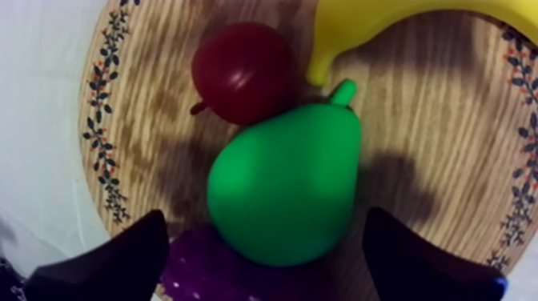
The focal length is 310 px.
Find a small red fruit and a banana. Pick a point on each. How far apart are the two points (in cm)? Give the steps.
Small red fruit: pixel (239, 70), depth ≈ 12.5 cm
Banana: pixel (385, 25), depth ≈ 12.9 cm
Offset in the image plane ≈ 7.0 cm
Depth offset = 12.9 − 12.5 = 0.4 cm
Straight-line distance = √(offset in the image plane² + depth offset²) = √(7.0² + 0.4²) = 7.0 cm
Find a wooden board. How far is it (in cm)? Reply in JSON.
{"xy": [448, 144], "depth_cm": 15.0}
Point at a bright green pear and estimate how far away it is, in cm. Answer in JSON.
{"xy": [284, 188], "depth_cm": 12.4}
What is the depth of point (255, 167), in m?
0.125
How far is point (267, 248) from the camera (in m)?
0.128
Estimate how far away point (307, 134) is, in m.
0.128
